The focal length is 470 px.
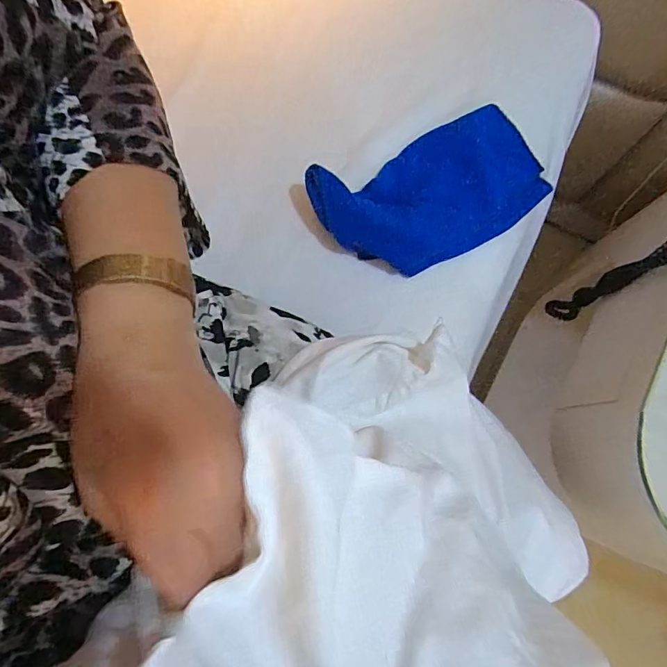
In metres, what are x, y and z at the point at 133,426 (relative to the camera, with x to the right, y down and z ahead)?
(-0.076, 0.035, 0.176)

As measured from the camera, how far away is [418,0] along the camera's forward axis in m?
0.614

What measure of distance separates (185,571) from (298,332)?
0.271 meters

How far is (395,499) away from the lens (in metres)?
0.227

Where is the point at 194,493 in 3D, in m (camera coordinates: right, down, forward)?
(-0.052, 0.061, 0.176)

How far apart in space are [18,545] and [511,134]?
1.875ft

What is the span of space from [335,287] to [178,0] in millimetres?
650

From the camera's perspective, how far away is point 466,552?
252mm

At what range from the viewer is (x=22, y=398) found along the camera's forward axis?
0.177 meters

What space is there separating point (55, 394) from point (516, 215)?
0.501 m

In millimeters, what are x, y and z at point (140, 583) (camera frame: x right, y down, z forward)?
(-89, 116, 215)

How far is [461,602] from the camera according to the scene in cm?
22.5

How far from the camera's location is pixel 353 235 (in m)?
0.511

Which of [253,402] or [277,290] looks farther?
[277,290]

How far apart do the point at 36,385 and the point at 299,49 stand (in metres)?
0.575

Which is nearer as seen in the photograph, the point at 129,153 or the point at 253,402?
the point at 253,402

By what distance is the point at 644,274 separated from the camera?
0.559 m

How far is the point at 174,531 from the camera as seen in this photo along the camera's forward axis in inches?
6.88

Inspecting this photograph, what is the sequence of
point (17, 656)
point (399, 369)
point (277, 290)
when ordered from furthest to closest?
point (277, 290) → point (399, 369) → point (17, 656)

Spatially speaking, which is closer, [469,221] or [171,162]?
[171,162]

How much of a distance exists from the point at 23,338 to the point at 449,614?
22.1 centimetres

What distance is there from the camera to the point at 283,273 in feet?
1.702

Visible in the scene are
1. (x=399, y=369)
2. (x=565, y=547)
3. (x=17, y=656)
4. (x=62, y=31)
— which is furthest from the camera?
(x=565, y=547)
